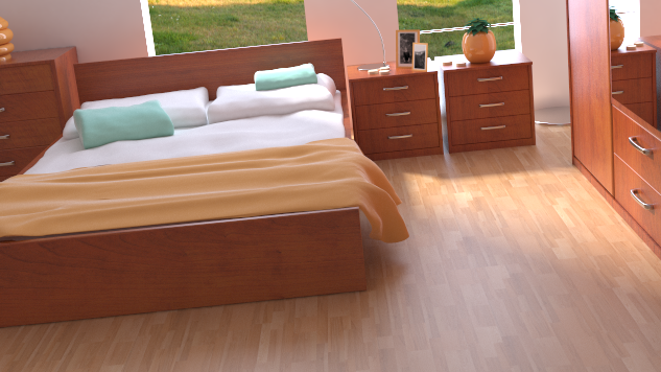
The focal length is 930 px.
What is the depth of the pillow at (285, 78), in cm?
472.8
